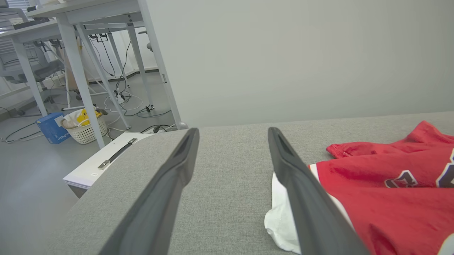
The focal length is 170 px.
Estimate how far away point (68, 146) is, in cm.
120.4
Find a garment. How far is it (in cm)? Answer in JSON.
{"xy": [401, 217], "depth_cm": 17.2}
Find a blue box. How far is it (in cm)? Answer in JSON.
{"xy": [55, 133], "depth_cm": 122.6}
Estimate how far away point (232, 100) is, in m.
0.659
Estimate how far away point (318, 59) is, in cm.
54.4
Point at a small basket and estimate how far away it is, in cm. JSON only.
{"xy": [82, 134], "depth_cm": 116.6}
